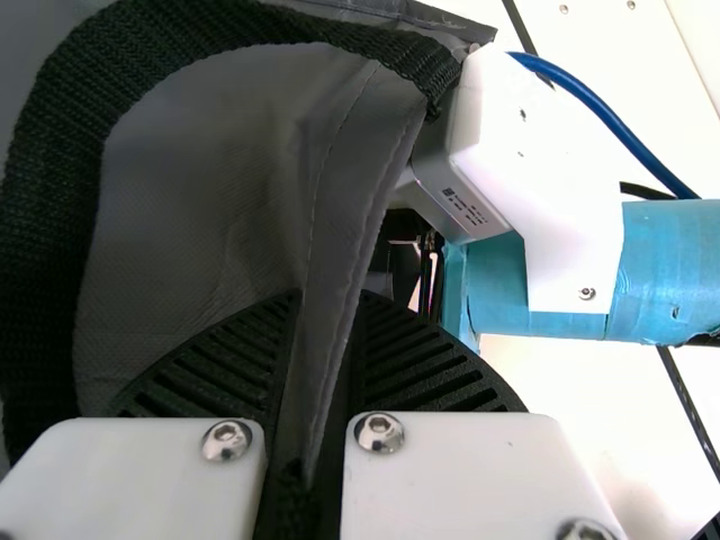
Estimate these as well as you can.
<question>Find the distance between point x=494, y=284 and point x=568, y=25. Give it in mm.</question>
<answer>485 mm</answer>
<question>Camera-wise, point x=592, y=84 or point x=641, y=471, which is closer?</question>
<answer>Point x=641, y=471</answer>
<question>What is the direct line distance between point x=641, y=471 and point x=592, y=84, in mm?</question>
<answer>419 mm</answer>
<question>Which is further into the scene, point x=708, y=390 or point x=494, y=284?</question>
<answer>Point x=708, y=390</answer>
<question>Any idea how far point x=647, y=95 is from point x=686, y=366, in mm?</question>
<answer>333 mm</answer>
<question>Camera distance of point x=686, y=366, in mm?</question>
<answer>472 mm</answer>
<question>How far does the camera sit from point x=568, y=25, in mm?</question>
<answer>517 mm</answer>
